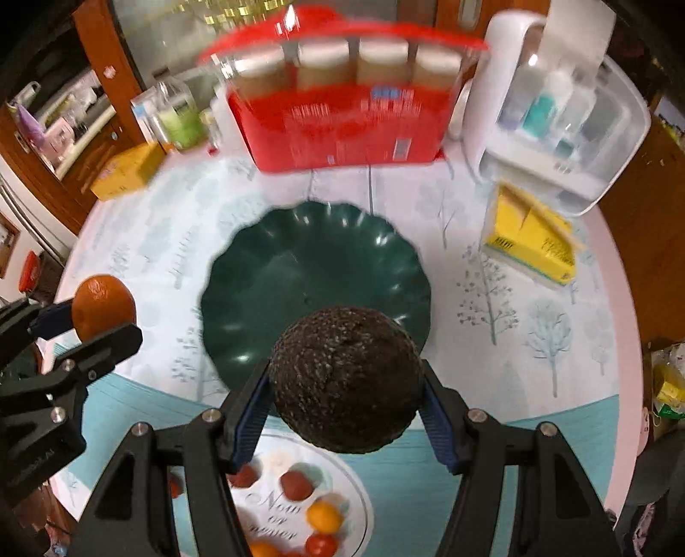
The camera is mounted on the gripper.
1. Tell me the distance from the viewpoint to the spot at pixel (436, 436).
0.08 m
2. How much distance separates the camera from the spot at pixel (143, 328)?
0.27 m
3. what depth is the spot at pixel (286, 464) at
0.22 m
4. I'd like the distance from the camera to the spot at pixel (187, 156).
0.40 m
